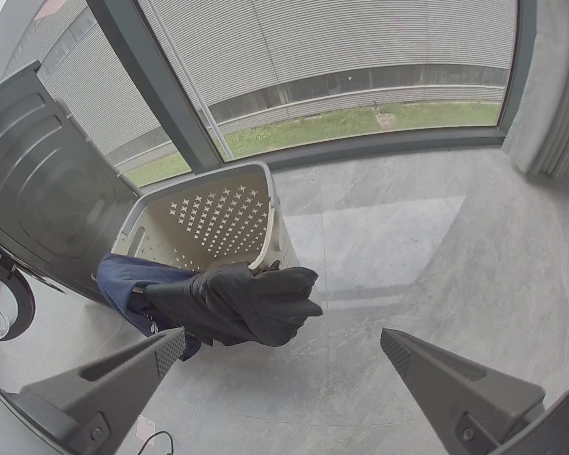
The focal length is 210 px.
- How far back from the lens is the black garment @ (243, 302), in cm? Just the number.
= 28.0
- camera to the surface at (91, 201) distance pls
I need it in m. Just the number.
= 0.475
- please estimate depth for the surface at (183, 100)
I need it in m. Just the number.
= 0.725
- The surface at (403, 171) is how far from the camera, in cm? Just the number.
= 77.0
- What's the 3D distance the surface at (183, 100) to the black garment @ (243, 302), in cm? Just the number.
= 84.2
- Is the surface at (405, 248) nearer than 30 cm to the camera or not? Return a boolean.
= false
